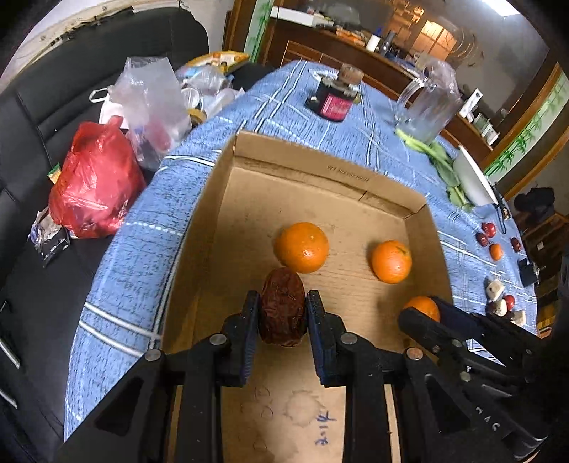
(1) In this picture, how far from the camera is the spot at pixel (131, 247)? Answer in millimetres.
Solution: around 126 mm
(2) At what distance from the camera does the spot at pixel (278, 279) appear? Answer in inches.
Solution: around 4.7 in
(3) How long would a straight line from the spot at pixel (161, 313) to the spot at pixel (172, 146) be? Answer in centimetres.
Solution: around 52.8 cm
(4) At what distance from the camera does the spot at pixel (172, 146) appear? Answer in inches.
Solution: around 19.4 in
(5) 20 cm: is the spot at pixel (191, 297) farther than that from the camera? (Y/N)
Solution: N
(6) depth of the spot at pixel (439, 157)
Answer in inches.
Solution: around 12.8 in
